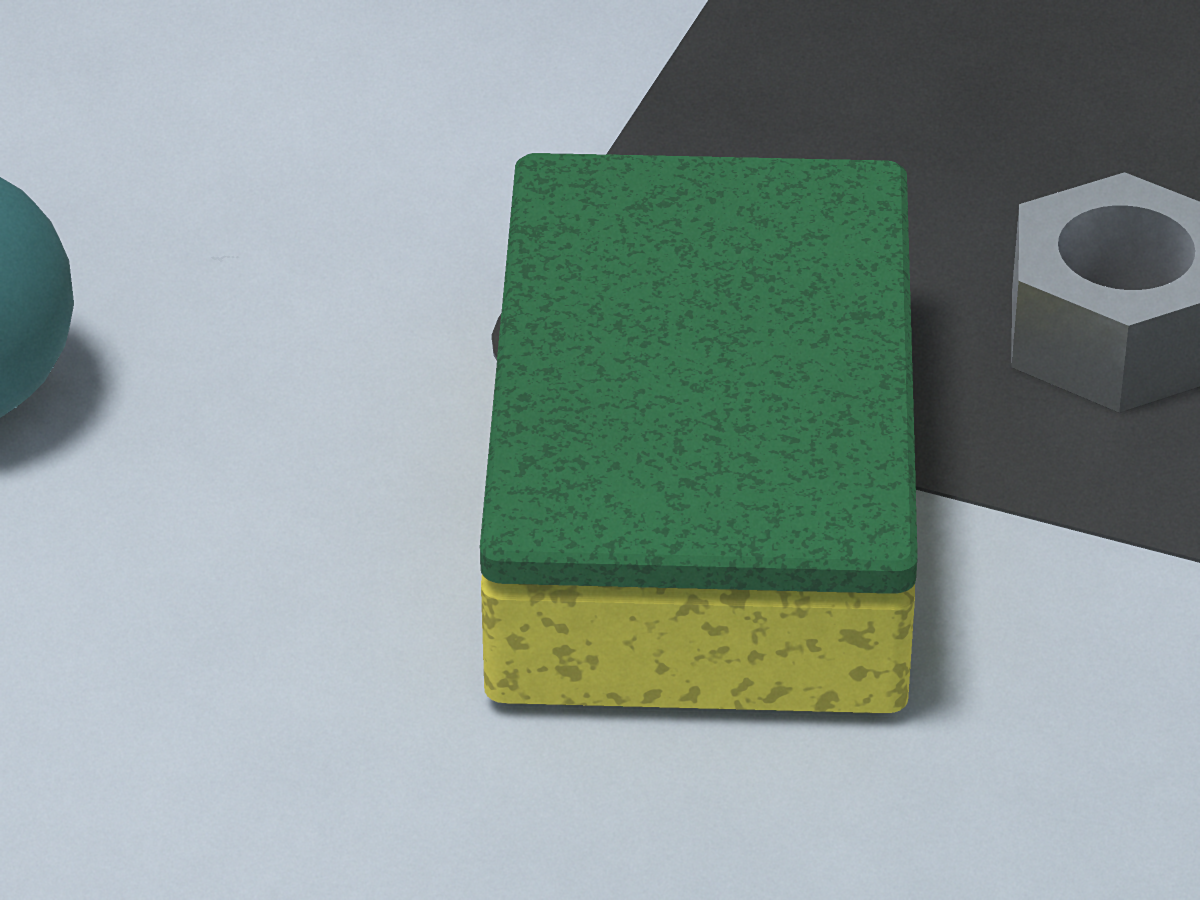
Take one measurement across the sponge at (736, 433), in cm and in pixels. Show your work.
Actual span ~ 5.8 cm
Edge pixels: (491, 428), (913, 437)
Span in the image = sqrt((913 - 491)**2 + (437 - 428)**2) = 422 px
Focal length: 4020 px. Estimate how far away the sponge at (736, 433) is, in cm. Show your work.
Depth = focal length * actual span / span in the image = 4020 * 5.8 / 422 = 55.3 cm
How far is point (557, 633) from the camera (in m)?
0.541
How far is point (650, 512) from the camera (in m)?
0.538
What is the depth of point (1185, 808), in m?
0.538
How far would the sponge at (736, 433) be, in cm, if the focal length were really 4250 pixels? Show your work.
Depth = focal length * actual span / span in the image = 4250 * 5.8 / 422 = 58.4 cm
